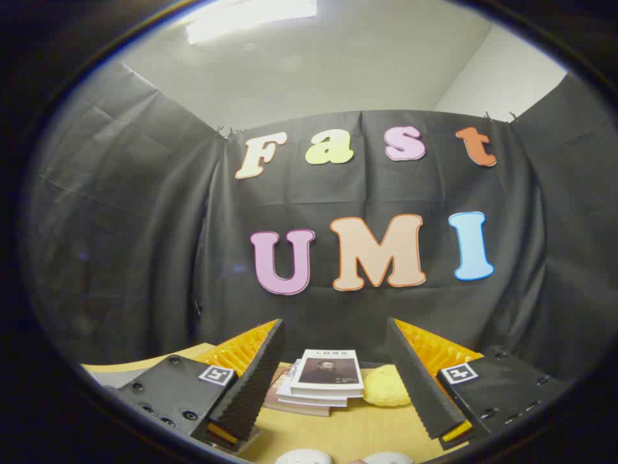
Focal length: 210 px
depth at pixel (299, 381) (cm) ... 37.7
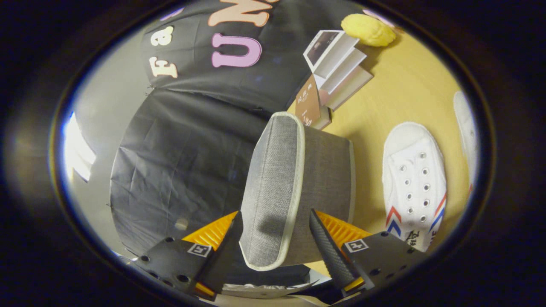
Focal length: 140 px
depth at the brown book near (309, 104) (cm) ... 43.4
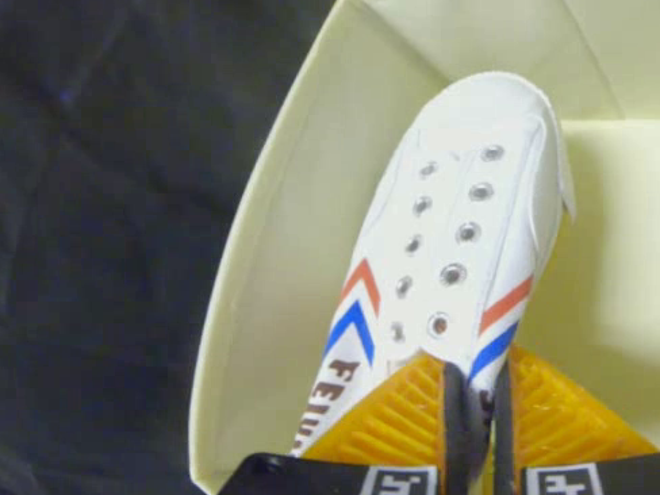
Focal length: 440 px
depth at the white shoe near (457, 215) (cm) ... 13.9
